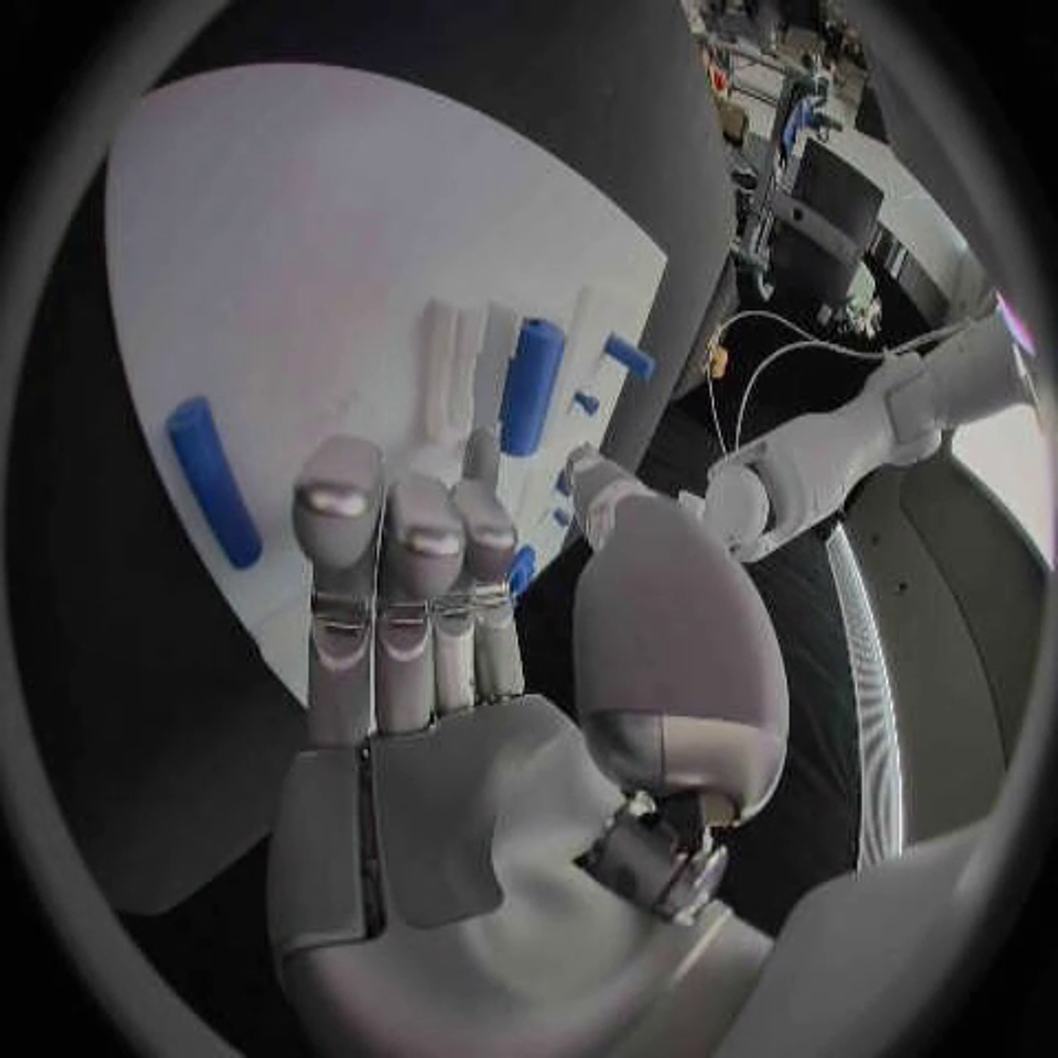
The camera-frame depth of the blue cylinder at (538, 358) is 13.1 centimeters.
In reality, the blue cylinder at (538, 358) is 2.5 centimeters wide.
